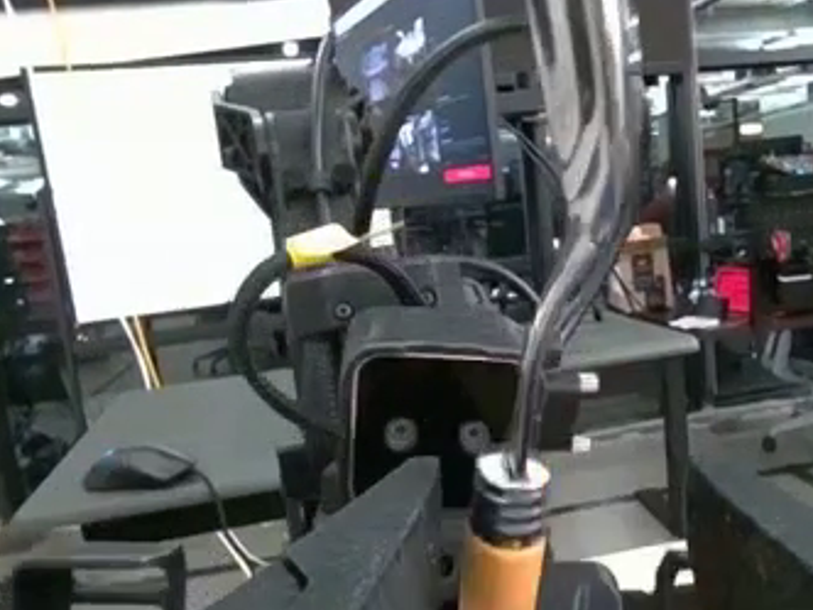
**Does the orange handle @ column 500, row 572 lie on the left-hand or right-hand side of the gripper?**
left

